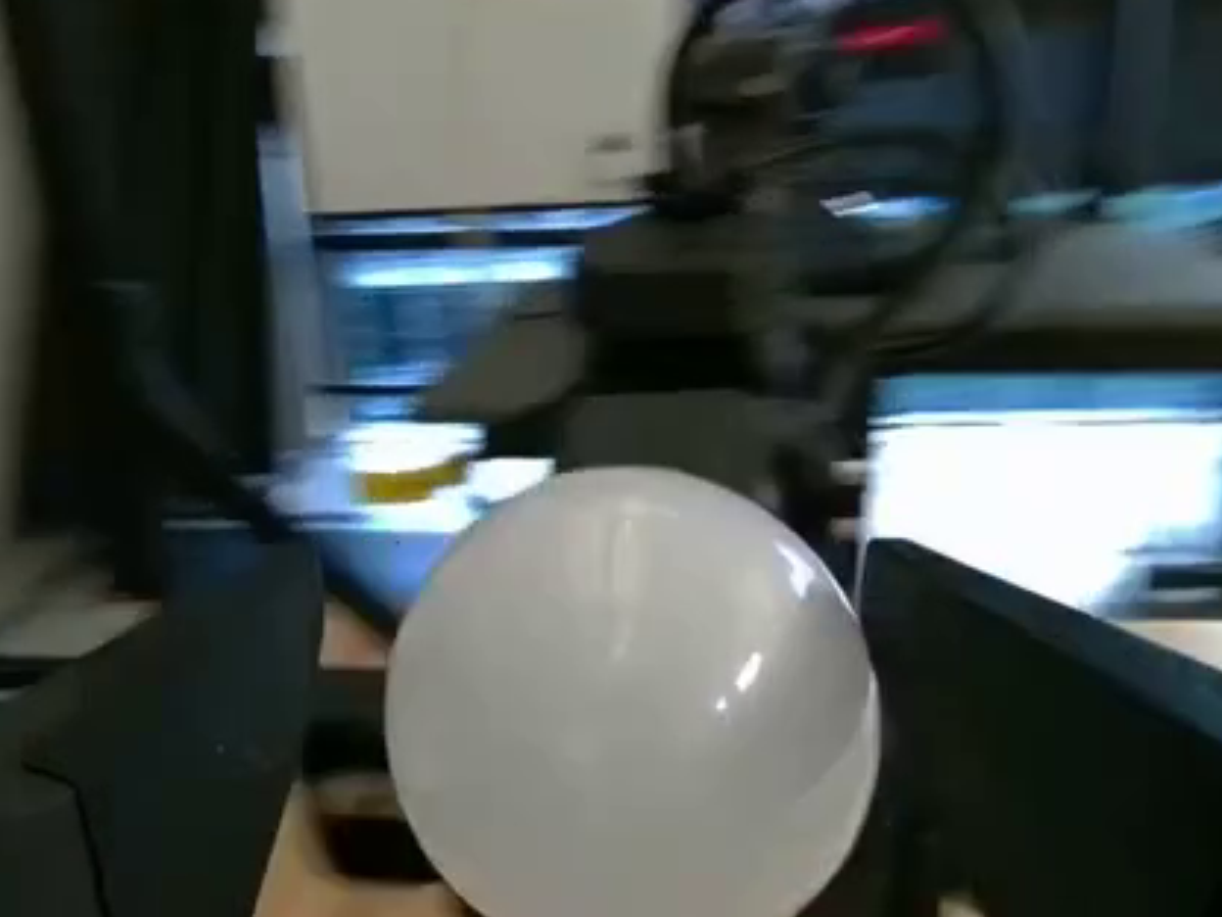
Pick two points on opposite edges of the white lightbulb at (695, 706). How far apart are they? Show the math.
Actual size ~ 5.5 cm
Edges: (389, 706), (876, 706)
Size in the image = 876 - 389 = 487 px
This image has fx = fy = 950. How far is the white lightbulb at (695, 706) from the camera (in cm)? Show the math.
Distance from the camera = focal length * actual size / size in the image = 950 * 5.5 / 487 = 10.7 cm
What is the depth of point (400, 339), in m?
3.054
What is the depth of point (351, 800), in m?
0.237
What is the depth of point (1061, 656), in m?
0.073
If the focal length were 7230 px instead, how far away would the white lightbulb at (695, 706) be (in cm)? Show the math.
Distance from the camera = focal length * actual size / size in the image = 7230 * 5.5 / 487 = 81.7 cm
